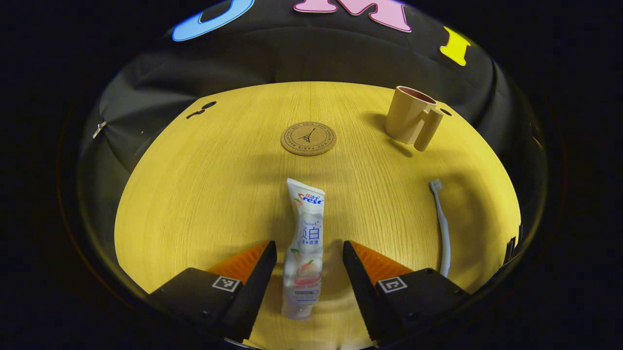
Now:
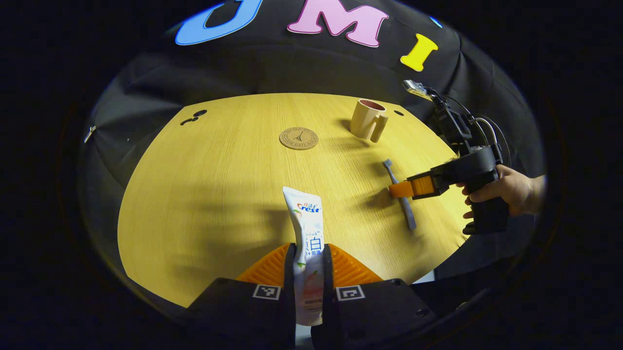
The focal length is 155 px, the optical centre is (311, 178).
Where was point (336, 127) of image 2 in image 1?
[366, 124]
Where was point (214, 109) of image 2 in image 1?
[223, 100]
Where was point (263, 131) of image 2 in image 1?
[265, 126]
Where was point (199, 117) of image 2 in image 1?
[206, 110]
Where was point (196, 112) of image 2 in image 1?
[206, 104]
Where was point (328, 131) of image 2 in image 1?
[354, 128]
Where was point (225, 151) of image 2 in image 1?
[212, 153]
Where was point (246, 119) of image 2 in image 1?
[250, 112]
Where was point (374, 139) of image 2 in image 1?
[419, 145]
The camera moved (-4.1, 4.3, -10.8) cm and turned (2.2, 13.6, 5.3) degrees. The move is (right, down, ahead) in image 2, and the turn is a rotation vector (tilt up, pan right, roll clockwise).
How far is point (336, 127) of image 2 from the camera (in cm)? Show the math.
Same point in image 1: (366, 124)
Lens distortion: too large to triangulate
Depth by eye: about 41.2 cm
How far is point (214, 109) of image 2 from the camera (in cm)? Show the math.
Same point in image 1: (223, 100)
Lens distortion: too large to triangulate
Depth by eye: about 41.4 cm
